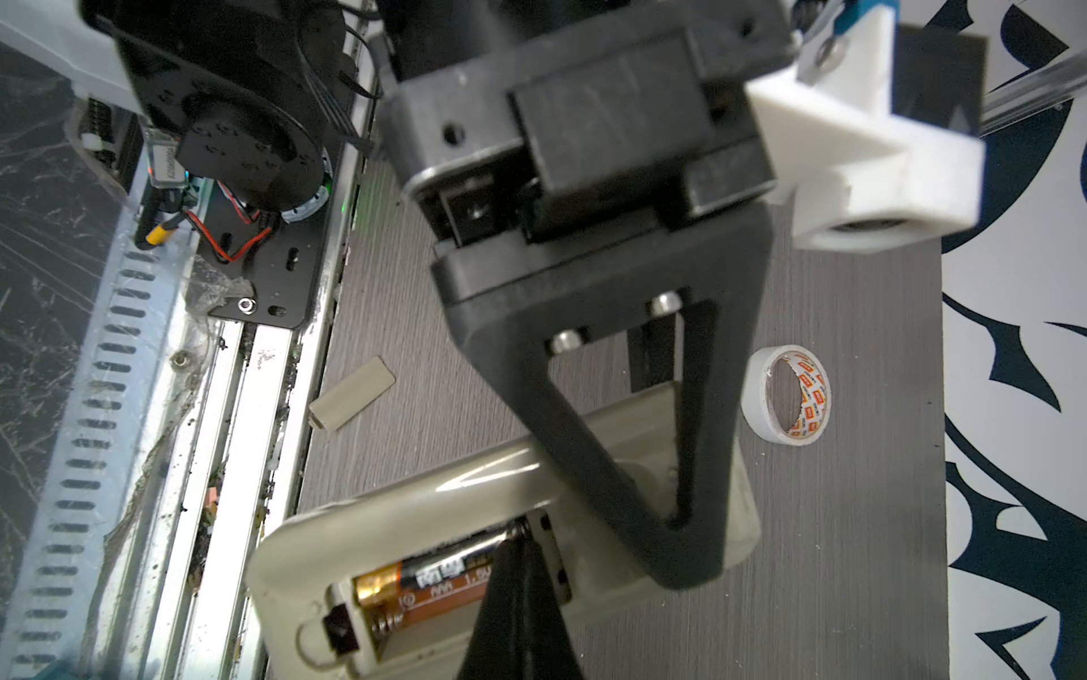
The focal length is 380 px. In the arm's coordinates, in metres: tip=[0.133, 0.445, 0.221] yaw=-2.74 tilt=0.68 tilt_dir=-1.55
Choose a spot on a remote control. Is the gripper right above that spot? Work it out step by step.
Remote control: at (413, 508)
Going straight down, the gripper lands at: (436, 457)
Gap right in the picture ≈ -0.024 m
Gap up in the picture ≈ 0.012 m (measured parallel to the ground, though from here the point appears below the landing spot)
Picture right, in the arm's axes = (cos(yaw), sin(yaw)) = (cos(-2.74), sin(-2.74)) = (-0.920, -0.391)
Picture up, in the arm's axes = (-sin(yaw), cos(yaw)) = (0.391, -0.920)
Move = gap right * picture right + gap up * picture up = -0.024 * (-0.920, -0.391) + 0.012 * (0.391, -0.920) = (0.027, -0.002) m
Target = tip + move = (0.133, 0.445) + (0.027, -0.002) = (0.160, 0.443) m
Distance to move = sqrt(0.027^2 + (-0.002)^2) = 0.027 m
Lined up (within 0.02 m)? 0.027 >= 0.02, so no
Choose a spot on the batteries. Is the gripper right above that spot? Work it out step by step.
Batteries: at (436, 575)
Going straight down, the gripper lands at: (436, 457)
Gap right in the picture ≈ -0.019 m
Gap up in the picture ≈ -0.003 m
Picture right, in the arm's axes = (cos(yaw), sin(yaw)) = (cos(-2.74), sin(-2.74)) = (-0.920, -0.391)
Picture up, in the arm's axes = (-sin(yaw), cos(yaw)) = (0.391, -0.920)
Move = gap right * picture right + gap up * picture up = -0.019 * (-0.920, -0.391) + (-0.003) * (0.391, -0.920) = (0.016, 0.010) m
Target = tip + move = (0.133, 0.445) + (0.016, 0.010) = (0.149, 0.455) m
Distance to move = sqrt(0.016^2 + 0.010^2) = 0.019 m
Lined up (within 0.02 m)? 0.019 < 0.02, so yes
